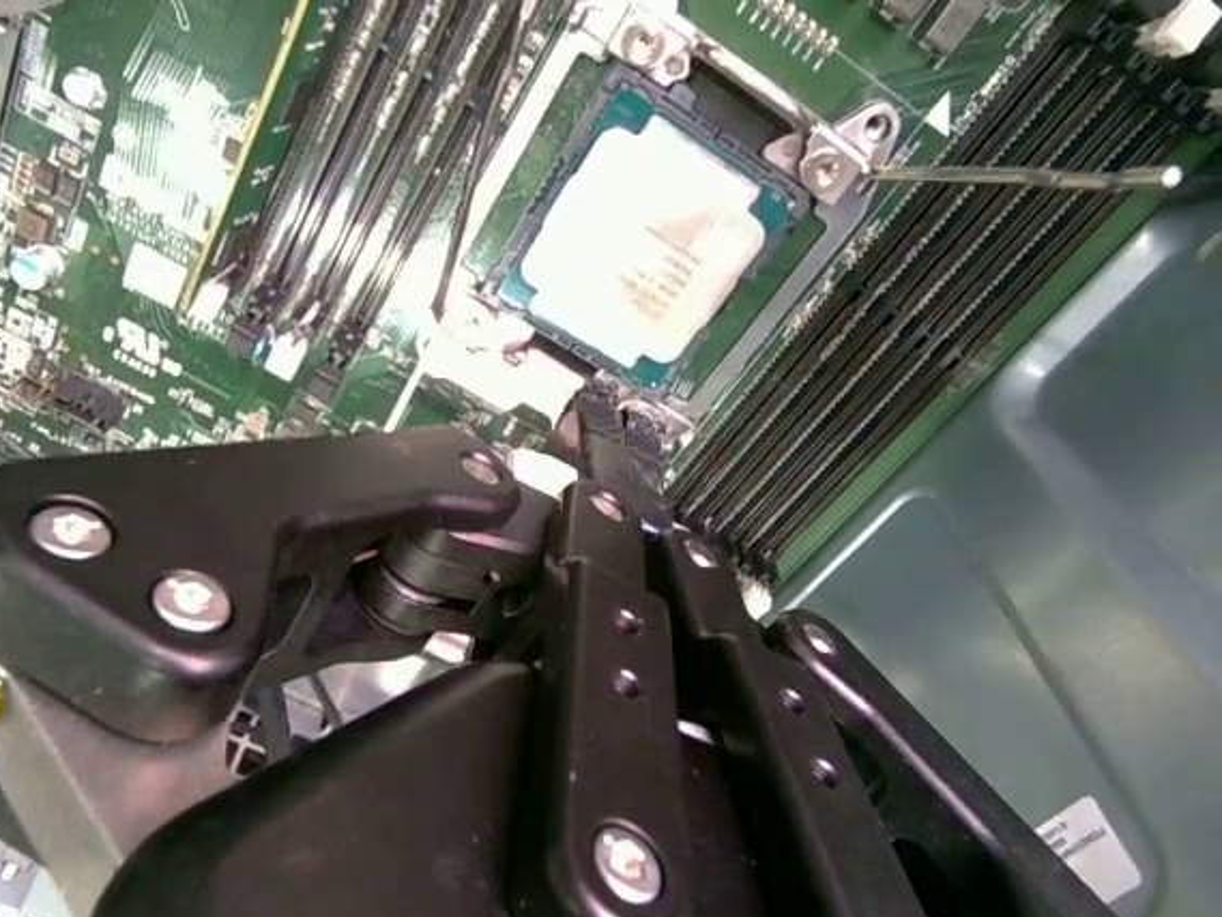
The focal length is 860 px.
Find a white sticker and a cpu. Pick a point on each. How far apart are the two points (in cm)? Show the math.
White sticker: at (1102, 845), depth ≈ 13.3 cm
Cpu: at (651, 230), depth ≈ 18.4 cm
Offset across the image ≈ 13.0 cm
Depth offset = 18.4 - 13.3 = 5.1 cm
Straight-line distance = sqrt(offset across the image^2 + depth offset^2) = sqrt(13.0^2 + 5.1^2) = 14.0 cm
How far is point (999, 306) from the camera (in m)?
0.193
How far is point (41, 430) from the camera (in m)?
0.231
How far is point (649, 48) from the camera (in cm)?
16.8
